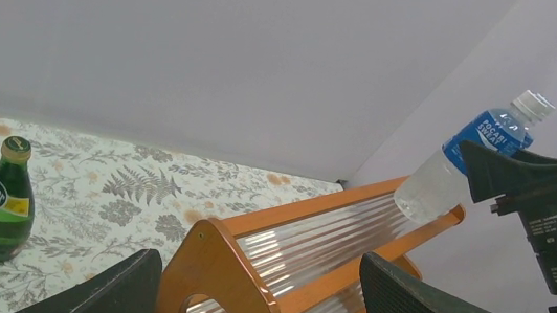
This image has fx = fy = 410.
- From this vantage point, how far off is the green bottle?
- 0.466 m
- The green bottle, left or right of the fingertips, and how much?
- left 0.296 m
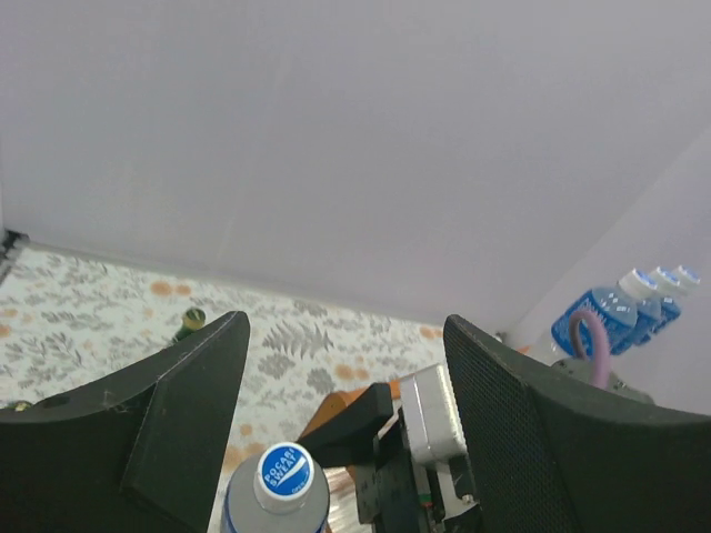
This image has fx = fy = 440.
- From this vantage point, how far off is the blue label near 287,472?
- 0.220 m
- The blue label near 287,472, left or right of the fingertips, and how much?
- left 0.029 m
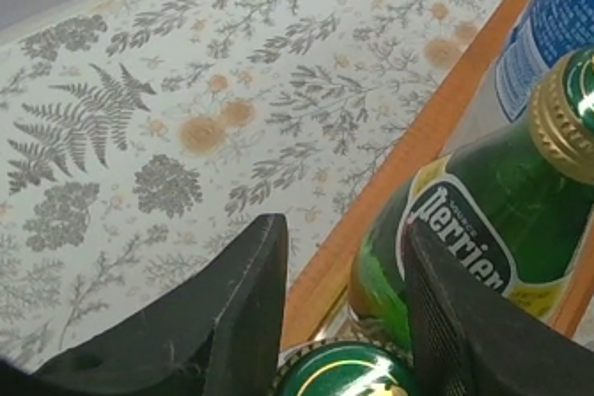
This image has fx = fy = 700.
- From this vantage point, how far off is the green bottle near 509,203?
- 0.172 m
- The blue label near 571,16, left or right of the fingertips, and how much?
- right 0.065 m
